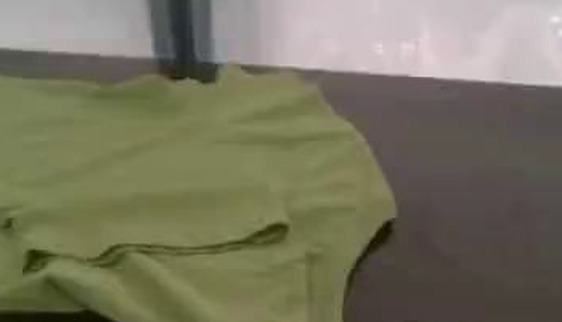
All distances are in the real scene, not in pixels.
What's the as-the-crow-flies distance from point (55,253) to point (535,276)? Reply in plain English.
It comes to 0.320 m.

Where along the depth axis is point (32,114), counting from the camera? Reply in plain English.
Somewhere near 0.546 m.

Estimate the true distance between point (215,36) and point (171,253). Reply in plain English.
I get 0.559 m.

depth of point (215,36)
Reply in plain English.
Point (215,36) sits about 0.844 m away.

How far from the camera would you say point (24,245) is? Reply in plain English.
Around 0.347 m.

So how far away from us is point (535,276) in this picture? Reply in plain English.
Somewhere near 0.346 m.

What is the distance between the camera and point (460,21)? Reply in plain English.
I'd estimate 0.758 m.

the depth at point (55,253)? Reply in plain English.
0.337 m or so.

